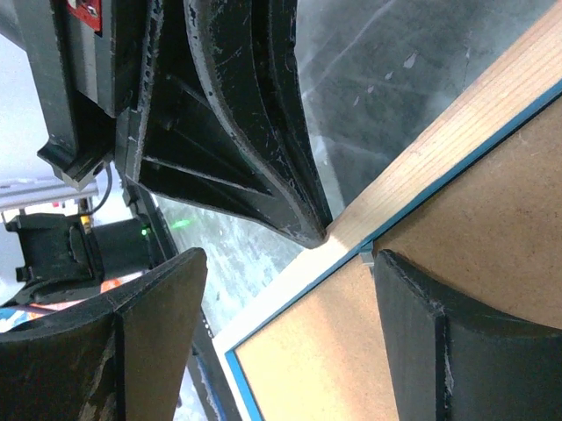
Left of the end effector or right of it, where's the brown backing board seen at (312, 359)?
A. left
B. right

B

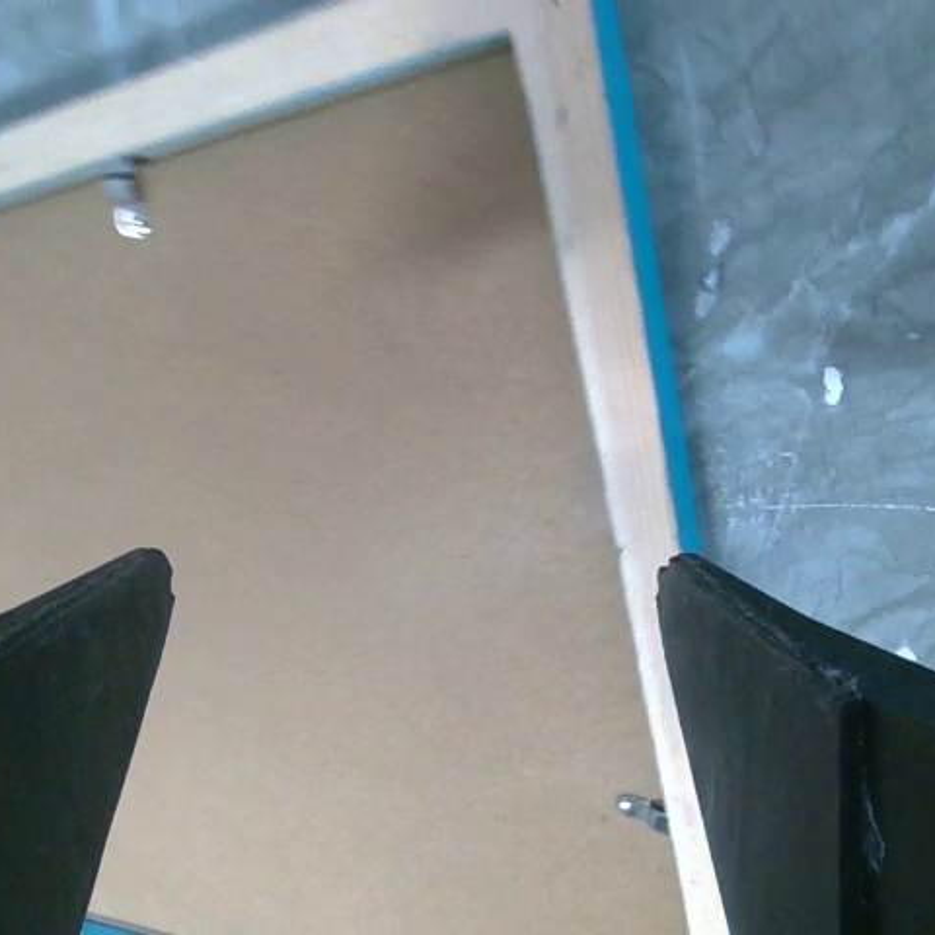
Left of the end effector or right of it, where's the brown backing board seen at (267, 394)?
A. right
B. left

B

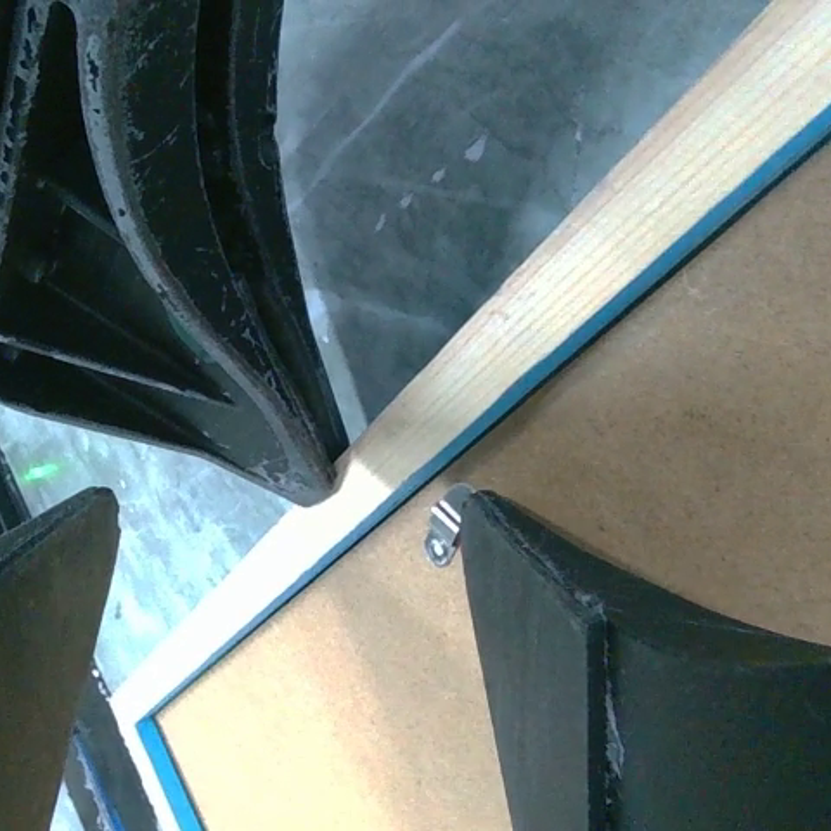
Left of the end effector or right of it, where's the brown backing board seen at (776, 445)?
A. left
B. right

B

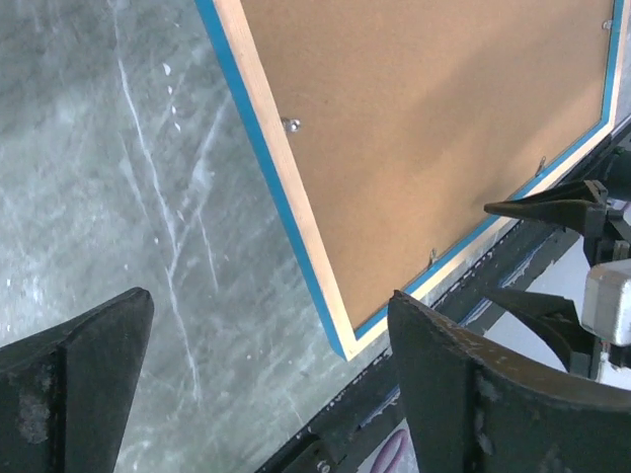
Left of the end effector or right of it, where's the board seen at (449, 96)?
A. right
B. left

A

